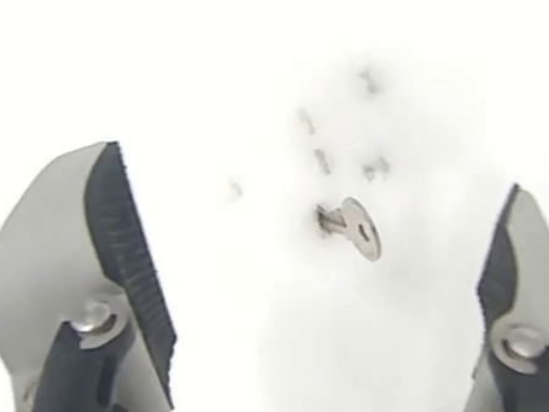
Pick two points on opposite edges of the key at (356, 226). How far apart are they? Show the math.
Actual size: about 2.4 cm
Endpoints: (318, 204), (380, 240)
Size in the image = sqrt((380 - 318)^2 + (240 - 204)^2) = 72 px
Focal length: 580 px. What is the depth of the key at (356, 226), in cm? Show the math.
Distance from the camera = focal length * actual size / size in the image = 580 * 2.4 / 72 = 19.3 cm
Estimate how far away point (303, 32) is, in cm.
19.3
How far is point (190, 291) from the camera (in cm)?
21.0
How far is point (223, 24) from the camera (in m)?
0.201
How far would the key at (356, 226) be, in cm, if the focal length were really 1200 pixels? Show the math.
Distance from the camera = focal length * actual size / size in the image = 1200 * 2.4 / 72 = 40.0 cm
